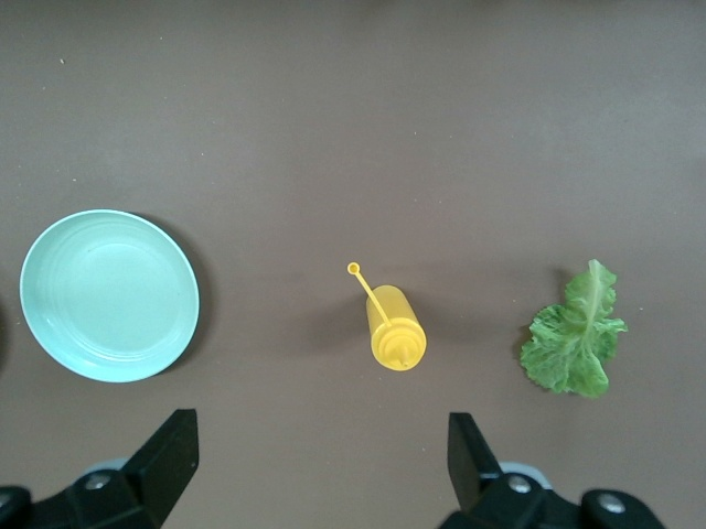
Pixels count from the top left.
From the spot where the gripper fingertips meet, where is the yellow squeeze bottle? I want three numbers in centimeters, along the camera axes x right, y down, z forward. [4.7, 0.1, 19.1]
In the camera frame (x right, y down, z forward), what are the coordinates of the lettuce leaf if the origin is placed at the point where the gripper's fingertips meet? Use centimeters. [25.9, 4.1, 33.3]
